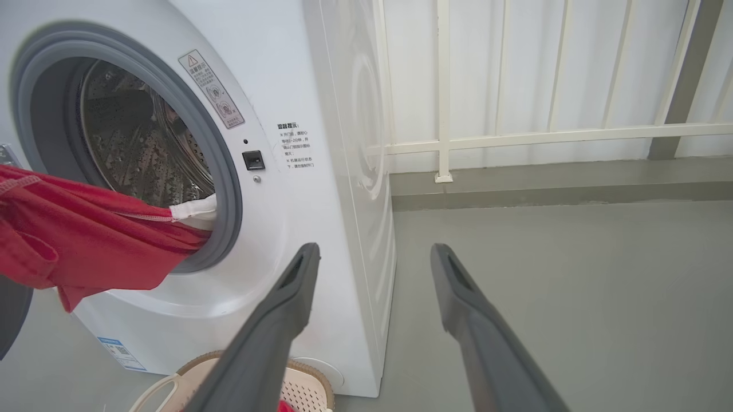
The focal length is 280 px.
Question: Estimate how far from the lens the white railing @ (515, 137) is. A rough figure will do. Don't use digits.
Answer: one hundred four centimetres

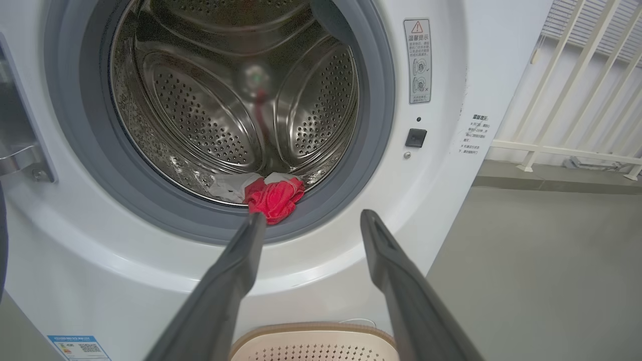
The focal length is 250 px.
Question: Estimate how far from the lens the surface at (116, 42) is. A rough figure will do. Don't use digits.
Answer: twenty-three centimetres

